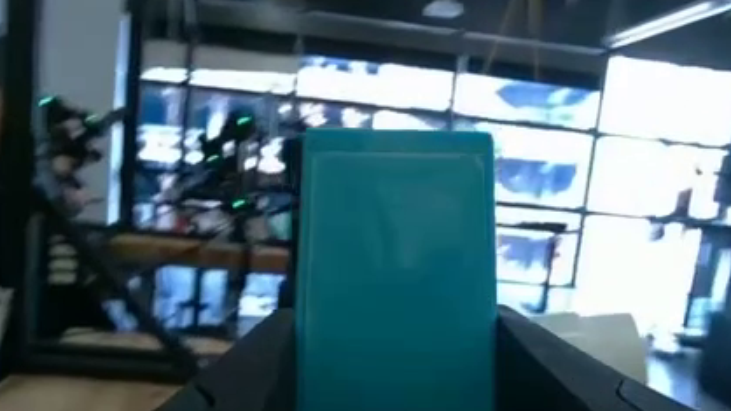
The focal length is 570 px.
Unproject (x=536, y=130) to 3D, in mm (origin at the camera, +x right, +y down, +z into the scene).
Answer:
(1289, -565, 4418)

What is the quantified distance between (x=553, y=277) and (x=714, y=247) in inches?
43.56

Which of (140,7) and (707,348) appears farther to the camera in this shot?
(707,348)

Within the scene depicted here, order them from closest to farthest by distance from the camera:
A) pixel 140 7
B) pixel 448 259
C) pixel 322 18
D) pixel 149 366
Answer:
pixel 448 259 < pixel 149 366 < pixel 140 7 < pixel 322 18

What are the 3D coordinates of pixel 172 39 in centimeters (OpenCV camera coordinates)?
(-122.7, -104.7, 362.2)

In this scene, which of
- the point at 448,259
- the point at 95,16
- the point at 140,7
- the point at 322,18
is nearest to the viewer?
the point at 448,259

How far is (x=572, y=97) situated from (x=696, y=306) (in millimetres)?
1735

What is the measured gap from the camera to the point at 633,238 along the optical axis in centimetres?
443.0

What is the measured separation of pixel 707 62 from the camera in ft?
14.523

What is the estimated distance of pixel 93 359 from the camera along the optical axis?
0.702 metres

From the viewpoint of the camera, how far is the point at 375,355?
96 millimetres

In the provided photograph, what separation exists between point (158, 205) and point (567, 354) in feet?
7.255

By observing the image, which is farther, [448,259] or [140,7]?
[140,7]

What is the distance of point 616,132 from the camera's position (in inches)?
174.31

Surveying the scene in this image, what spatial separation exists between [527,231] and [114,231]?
334.3cm

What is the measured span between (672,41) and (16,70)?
4.764 metres

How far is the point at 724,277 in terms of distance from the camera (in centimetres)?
368.0

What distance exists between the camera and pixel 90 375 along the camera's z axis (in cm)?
68.7

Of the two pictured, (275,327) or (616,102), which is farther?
(616,102)

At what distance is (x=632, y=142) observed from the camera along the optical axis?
14.550 feet

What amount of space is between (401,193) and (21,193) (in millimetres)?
695

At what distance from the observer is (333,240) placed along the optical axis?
100 millimetres

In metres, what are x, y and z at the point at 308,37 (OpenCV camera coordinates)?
(-0.429, -1.242, 4.304)
